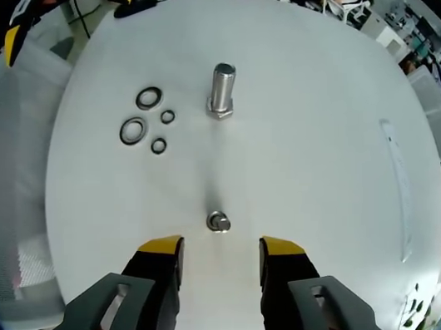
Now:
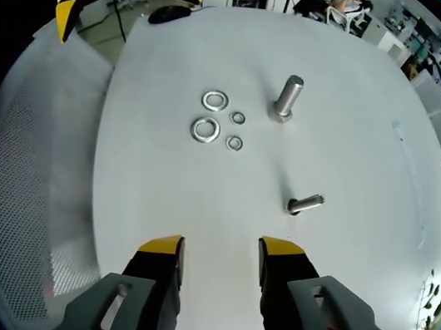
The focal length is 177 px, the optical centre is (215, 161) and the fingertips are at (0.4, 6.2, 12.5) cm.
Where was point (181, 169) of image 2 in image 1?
[108, 173]
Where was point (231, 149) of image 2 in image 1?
[154, 152]
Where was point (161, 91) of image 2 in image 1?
[103, 92]
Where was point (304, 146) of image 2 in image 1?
[245, 148]
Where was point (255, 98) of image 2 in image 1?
[193, 94]
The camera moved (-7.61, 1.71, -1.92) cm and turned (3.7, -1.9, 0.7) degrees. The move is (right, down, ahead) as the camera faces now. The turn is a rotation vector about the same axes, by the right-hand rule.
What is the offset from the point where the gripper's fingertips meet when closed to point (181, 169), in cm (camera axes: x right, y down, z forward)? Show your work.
Match in image 1: (108, 173)
Lens distortion: too large to triangulate
Estimated depth: about 19.2 cm
Right of the camera = (x - centre x) * depth / focal length = (181 - 215) * 19.2 / 177 = -3.7 cm
Down from the camera = (y - centre y) * depth / focal length = (169 - 161) * 19.2 / 177 = 0.9 cm
Offset = (right, down, depth) - fingertips = (-3.7, 0.9, 19.2) - (0.4, 6.2, 12.5) = (-4.1, -5.3, 6.7) cm
Between the fingers? no
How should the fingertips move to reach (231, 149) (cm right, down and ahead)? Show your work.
Match in image 1: (154, 152)
Lens distortion: small
Without the rotation = (154, 152) rotated by (-3.7, 1.9, -0.7) degrees = (161, 164)
Disparity in x = 161 - 231 = -70 px
Pixels from centre = 161 - 215 = -54 px
Depth = (focal length * move right - pixels from centre * move ahead) / disparity = (177 * (-7.61) - (-54) * (-1.92)) / (-70) = (-1346.97 - 103.68) / (-70) = -1450.65 / (-70) = 20.7 cm
Right of the camera: about 2.0 cm
Down from the camera: about -1.5 cm
Offset = (right, down, depth) - fingertips = (2.0, -1.5, 20.7) - (0.4, 6.2, 12.5) = (1.6, -7.7, 8.2) cm
Between the fingers? no
